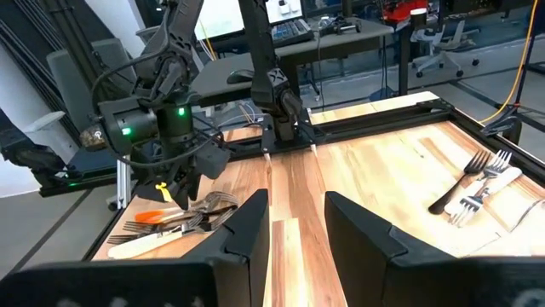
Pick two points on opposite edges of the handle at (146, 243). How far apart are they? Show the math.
Physical span ≈ 12.6 cm
Edge pixels: (109, 256), (182, 232)
Span in the image = √((182 − 109)² + (256 − 232)²) = 77 px
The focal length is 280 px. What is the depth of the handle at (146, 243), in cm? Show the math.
Depth = focal length × physical span ÷ span in the image = 280 × 12.6 ÷ 77 = 45.8 cm
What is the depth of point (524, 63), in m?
2.04
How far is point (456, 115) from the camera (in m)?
0.60
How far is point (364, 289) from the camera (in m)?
0.07
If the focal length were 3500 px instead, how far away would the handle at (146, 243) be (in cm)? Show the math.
Depth = focal length × physical span ÷ span in the image = 3500 × 12.6 ÷ 77 = 572.7 cm
